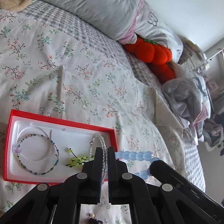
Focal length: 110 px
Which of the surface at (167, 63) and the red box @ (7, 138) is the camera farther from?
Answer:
surface at (167, 63)
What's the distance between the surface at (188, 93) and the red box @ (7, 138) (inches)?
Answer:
31.4
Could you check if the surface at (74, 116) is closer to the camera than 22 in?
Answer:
Yes
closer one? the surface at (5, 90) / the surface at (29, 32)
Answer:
surface at (5, 90)
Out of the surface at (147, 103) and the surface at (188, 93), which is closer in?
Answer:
surface at (147, 103)
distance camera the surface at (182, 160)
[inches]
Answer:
17.6
